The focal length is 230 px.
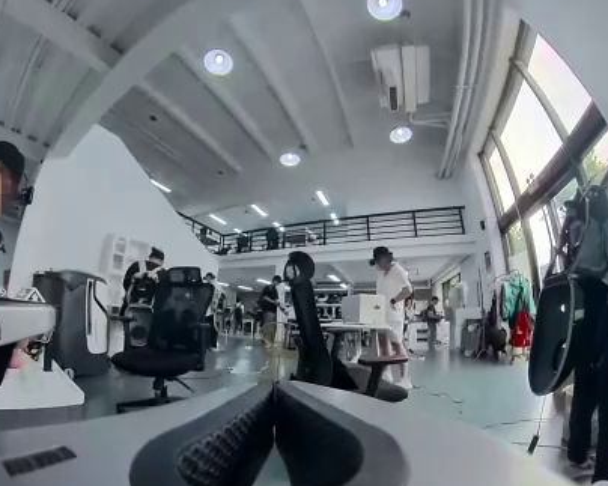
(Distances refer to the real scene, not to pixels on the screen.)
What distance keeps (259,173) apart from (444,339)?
331.27 inches

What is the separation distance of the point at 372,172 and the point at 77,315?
24.423 feet

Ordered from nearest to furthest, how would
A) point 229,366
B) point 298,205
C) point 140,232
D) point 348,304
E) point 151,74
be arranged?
1. point 348,304
2. point 229,366
3. point 140,232
4. point 151,74
5. point 298,205

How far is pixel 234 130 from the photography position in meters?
6.71

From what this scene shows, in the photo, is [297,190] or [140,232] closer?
[140,232]

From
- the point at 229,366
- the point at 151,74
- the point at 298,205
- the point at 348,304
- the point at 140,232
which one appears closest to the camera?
the point at 348,304

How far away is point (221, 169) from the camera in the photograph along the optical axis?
318.79 inches

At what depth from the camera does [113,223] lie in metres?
3.08

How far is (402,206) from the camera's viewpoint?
644.8cm

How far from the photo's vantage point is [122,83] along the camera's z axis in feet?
4.16

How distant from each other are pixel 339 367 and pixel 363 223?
5979 millimetres

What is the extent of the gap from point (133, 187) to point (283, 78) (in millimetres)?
4400

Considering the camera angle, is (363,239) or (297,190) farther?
(297,190)

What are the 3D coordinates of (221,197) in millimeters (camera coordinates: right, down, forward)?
(-3153, -1809, 8483)

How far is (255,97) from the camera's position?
18.721 ft

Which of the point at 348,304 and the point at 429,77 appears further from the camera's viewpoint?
the point at 429,77

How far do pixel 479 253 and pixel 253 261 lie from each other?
21.688 ft

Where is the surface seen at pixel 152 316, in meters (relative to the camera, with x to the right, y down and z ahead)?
(-1.236, 0.593, 1.559)

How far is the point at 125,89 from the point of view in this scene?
52.15 inches

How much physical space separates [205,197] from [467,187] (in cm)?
885.2

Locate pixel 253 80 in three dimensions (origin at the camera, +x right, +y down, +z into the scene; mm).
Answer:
(-1182, -4242, 5228)

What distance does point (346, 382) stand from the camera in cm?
104.6

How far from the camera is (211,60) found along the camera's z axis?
138.37 inches
